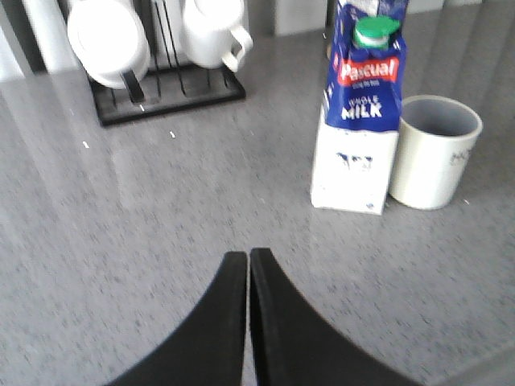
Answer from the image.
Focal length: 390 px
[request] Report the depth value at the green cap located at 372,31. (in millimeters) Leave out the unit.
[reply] 329
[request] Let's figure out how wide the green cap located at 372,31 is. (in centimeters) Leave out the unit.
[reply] 3.1
